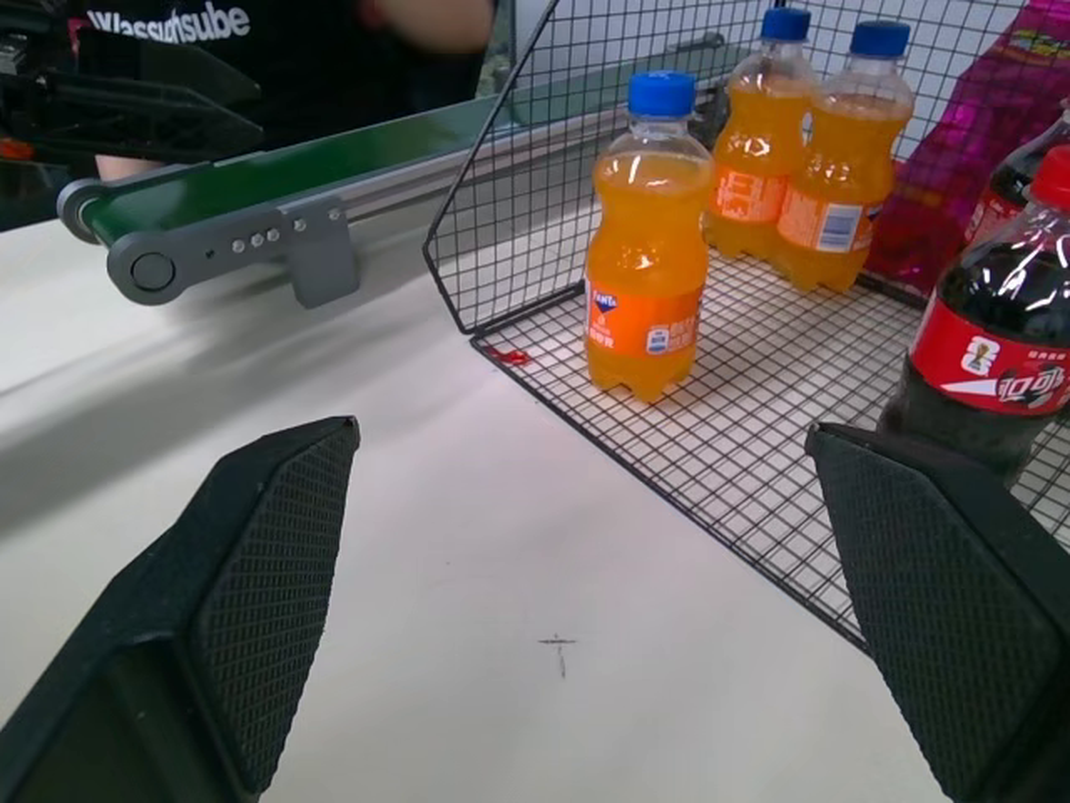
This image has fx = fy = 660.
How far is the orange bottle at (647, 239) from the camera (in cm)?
31.8
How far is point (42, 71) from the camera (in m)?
0.236
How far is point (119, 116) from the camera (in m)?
0.239
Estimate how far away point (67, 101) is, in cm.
23.3
